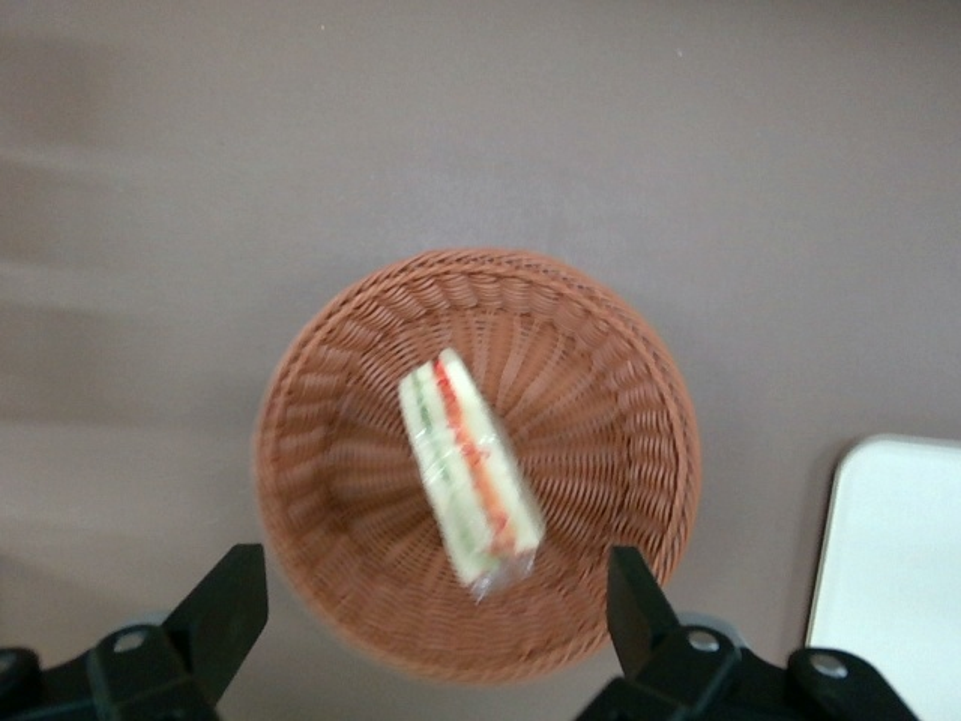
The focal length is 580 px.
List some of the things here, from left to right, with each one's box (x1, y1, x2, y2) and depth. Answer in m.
1. brown wicker basket: [255, 249, 700, 683], 0.420 m
2. wrapped sandwich: [399, 348, 545, 599], 0.311 m
3. white tray: [808, 436, 961, 721], 0.443 m

